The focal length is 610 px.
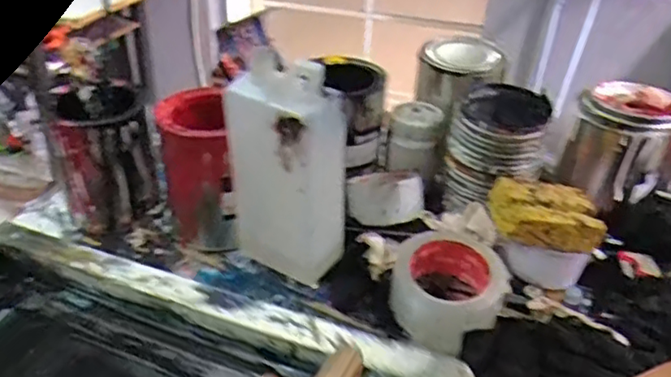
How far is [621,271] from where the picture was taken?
0.638m

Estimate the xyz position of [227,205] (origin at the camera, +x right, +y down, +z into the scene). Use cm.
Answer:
(-11.0, 1.8, 61.5)

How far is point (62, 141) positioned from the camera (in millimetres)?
633

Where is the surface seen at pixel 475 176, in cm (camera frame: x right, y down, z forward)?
(15.5, -1.3, 66.9)

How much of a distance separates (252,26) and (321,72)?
0.266 m

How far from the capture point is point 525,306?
1.902 feet

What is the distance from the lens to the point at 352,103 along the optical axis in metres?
0.665

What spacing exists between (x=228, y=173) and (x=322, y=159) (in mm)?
102

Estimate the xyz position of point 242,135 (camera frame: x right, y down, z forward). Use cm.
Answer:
(-8.5, -4.8, 55.3)

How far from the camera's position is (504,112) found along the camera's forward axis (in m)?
0.655

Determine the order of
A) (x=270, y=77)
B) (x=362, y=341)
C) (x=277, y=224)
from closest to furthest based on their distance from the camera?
(x=362, y=341), (x=270, y=77), (x=277, y=224)

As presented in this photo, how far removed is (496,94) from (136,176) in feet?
1.342

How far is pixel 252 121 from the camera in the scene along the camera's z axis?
0.535 metres

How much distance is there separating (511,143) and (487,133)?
0.088 feet

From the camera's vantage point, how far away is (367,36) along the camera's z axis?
2323mm

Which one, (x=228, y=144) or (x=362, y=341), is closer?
(x=362, y=341)

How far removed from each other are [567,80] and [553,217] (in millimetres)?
1666

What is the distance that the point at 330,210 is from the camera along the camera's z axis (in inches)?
22.92

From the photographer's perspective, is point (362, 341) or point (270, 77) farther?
point (270, 77)

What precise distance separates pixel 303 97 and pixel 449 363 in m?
0.247

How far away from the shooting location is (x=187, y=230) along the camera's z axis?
0.654m

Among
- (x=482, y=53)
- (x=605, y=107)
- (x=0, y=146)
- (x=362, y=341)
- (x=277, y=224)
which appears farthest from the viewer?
(x=0, y=146)
